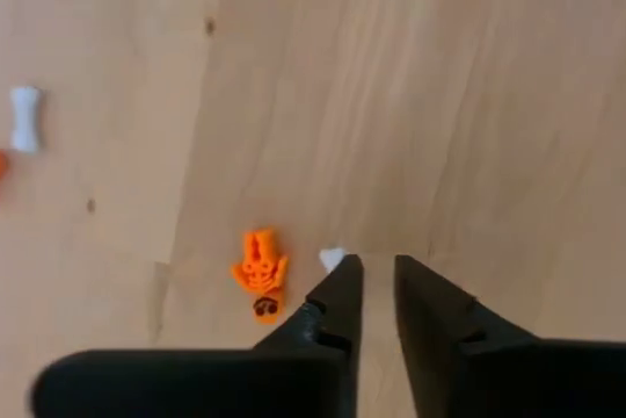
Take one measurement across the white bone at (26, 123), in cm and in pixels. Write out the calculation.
Actual size ≈ 2.3 cm
Opposite edges: (26, 86), (26, 152)
Size in the image = 152 - 86 = 66 px
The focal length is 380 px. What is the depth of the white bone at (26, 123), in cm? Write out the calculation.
Depth = focal length · actual size / size in the image = 380 · 2.3 / 66 = 13.2 cm
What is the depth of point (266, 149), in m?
0.124
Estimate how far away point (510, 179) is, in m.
0.119
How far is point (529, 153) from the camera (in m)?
0.118
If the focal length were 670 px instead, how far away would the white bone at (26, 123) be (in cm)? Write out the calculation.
Depth = focal length · actual size / size in the image = 670 · 2.3 / 66 = 23.3 cm
